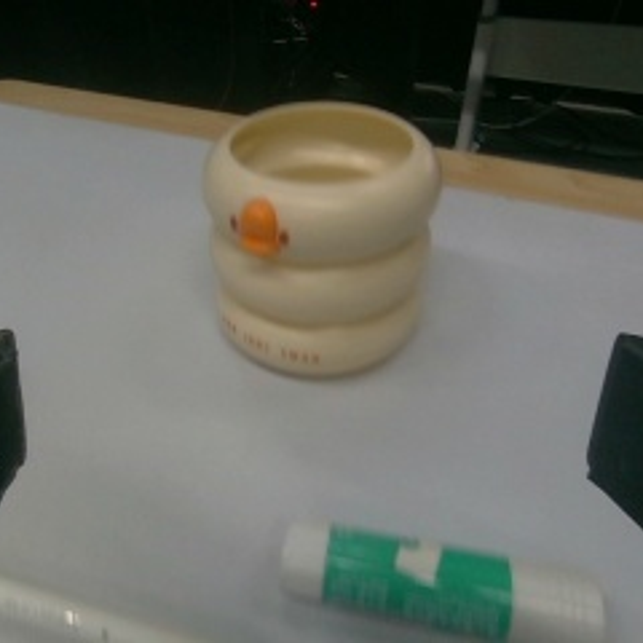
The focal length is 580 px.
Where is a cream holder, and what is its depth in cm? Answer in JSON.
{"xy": [322, 234], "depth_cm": 22.1}
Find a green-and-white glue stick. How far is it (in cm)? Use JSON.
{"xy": [440, 593], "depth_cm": 17.9}
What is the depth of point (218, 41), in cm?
153.1
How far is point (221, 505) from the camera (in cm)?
23.1
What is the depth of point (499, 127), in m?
1.844
